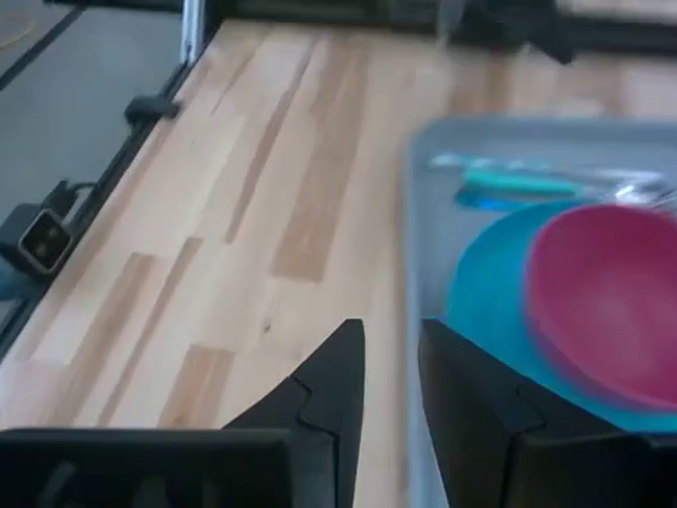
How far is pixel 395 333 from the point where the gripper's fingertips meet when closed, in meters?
0.262

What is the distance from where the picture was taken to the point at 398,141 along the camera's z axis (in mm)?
493

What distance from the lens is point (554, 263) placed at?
0.330 meters

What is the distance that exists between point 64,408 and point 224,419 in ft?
0.395

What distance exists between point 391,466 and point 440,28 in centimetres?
52.9

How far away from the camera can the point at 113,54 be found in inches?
82.19

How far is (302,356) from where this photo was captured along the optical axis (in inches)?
14.05

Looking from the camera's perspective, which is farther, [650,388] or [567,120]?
[567,120]

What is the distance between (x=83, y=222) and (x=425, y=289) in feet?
1.063

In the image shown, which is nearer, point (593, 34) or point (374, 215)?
point (374, 215)

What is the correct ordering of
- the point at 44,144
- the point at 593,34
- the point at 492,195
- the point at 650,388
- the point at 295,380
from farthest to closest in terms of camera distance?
the point at 44,144, the point at 593,34, the point at 492,195, the point at 650,388, the point at 295,380

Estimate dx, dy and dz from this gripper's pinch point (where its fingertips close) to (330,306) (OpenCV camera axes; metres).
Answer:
(-0.019, 0.025, 0.272)

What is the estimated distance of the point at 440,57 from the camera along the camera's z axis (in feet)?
1.906

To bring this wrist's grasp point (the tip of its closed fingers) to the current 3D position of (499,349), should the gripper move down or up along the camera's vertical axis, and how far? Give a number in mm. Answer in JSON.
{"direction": "down", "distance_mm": 54}

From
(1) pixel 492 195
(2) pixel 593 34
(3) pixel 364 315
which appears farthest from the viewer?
(2) pixel 593 34

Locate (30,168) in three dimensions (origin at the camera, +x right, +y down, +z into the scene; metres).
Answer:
(-1.118, -0.310, 1.679)

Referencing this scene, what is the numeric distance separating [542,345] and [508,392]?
24.5cm

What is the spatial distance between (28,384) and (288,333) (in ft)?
0.652

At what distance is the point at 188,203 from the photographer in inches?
17.67

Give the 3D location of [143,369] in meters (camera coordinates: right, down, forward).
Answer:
(-0.150, 0.088, 0.354)

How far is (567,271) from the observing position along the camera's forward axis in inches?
13.33

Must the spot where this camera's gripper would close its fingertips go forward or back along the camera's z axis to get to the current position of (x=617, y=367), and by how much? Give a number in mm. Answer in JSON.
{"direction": "forward", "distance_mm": 196}

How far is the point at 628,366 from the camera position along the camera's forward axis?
0.304m

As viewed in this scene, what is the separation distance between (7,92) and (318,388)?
7.962 ft

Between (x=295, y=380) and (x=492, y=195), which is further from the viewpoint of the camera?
(x=492, y=195)

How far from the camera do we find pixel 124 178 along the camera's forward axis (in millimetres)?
471

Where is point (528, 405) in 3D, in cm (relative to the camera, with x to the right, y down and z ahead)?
(2.7, 2.2, 6.4)
